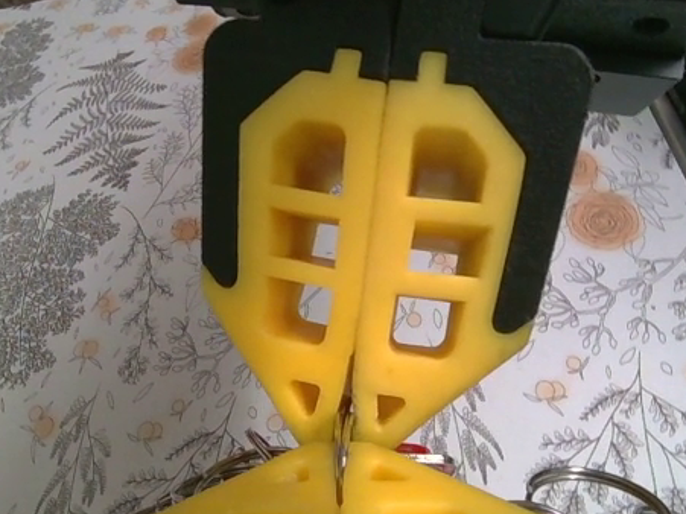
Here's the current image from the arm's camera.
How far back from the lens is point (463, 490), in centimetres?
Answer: Point (463, 490) sits about 7.4 centimetres away.
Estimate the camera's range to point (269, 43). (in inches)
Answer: Around 3.2 inches.
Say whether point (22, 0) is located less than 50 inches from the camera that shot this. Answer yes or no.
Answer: Yes.
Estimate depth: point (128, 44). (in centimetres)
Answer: Somewhere near 50.1 centimetres.
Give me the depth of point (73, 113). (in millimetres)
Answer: I'd estimate 461 millimetres.
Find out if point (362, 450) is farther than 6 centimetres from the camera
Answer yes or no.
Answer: Yes.
